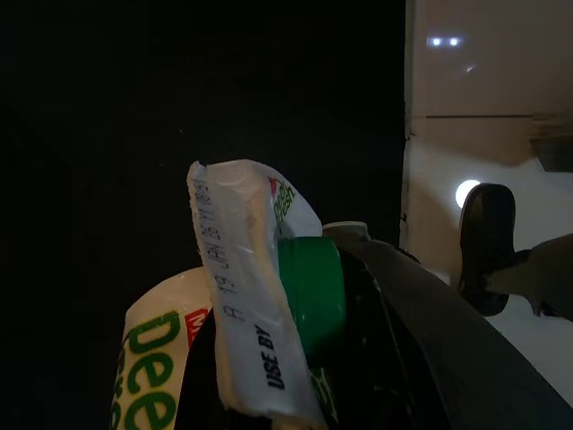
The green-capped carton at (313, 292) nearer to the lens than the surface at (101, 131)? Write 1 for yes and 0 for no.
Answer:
1
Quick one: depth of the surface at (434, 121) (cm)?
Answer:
60.3 centimeters
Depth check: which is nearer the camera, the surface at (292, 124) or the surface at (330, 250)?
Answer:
the surface at (330, 250)
